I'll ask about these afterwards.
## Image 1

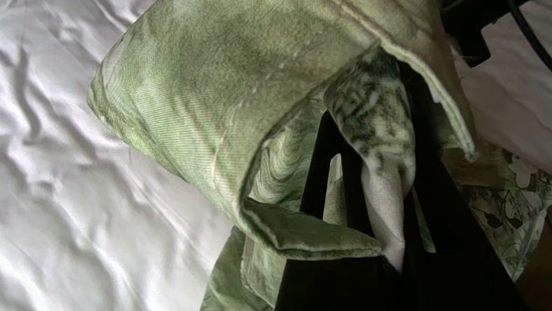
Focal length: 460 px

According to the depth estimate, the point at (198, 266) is 45.4 cm from the camera.
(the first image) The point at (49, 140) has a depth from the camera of 47.9 cm.
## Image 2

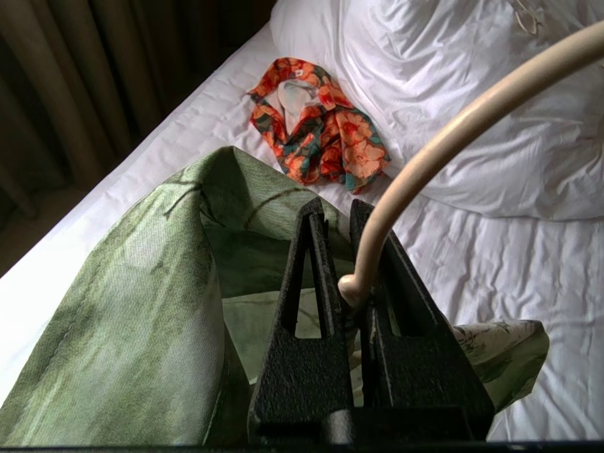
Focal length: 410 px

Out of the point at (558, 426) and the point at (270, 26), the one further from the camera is the point at (270, 26).
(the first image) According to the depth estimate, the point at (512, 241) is 53.1 cm from the camera.
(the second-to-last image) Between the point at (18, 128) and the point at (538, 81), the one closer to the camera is the point at (18, 128).
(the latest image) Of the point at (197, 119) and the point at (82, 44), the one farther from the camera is the point at (82, 44).
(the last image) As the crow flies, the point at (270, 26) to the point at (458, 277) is 97.0 cm.
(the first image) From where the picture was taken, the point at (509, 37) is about 62.6 cm away.
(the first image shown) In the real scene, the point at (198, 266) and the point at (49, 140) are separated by 19.6 cm, point to point.
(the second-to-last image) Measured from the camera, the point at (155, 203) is 47.1 cm away.
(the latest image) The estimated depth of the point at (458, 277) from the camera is 85.6 cm.
